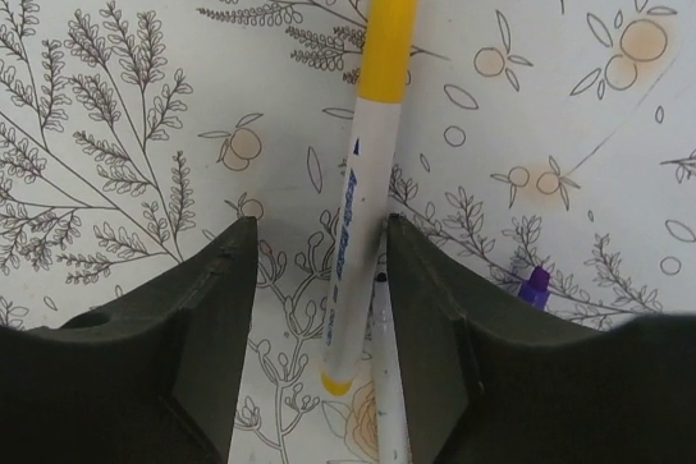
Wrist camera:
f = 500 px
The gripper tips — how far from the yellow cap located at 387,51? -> Roughly 2.1 in
